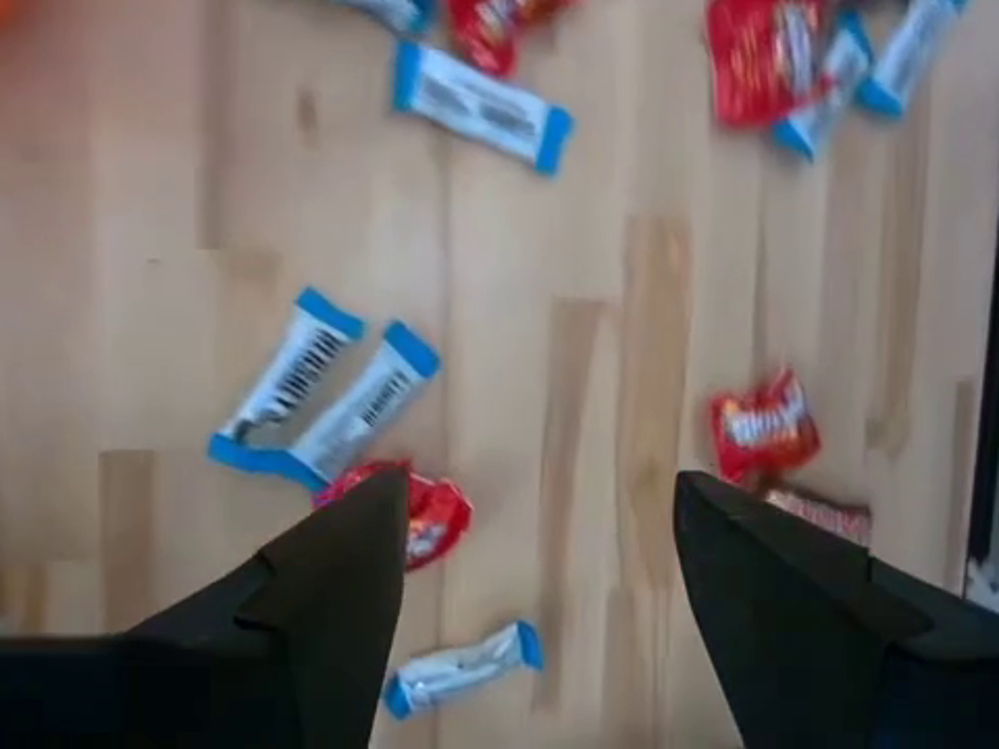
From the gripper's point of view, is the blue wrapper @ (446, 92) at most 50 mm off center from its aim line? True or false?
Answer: false
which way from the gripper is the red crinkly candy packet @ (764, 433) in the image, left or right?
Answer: right
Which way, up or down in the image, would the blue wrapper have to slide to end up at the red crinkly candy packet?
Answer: down
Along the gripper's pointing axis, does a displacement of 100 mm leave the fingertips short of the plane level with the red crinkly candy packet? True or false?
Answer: true
